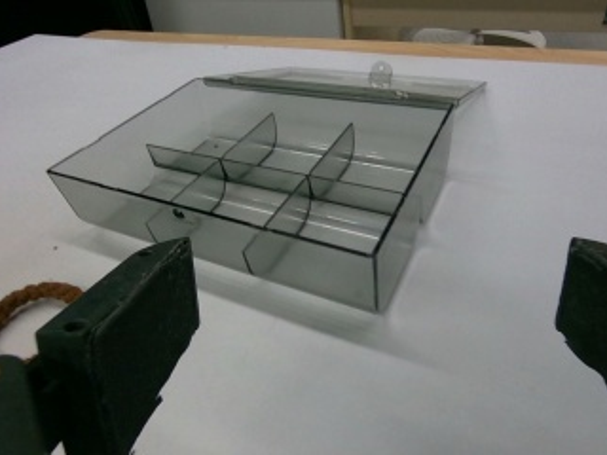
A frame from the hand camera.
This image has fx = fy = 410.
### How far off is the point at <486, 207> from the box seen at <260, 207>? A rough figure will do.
125 millimeters

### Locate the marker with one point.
I don't see the marker anywhere in the frame.

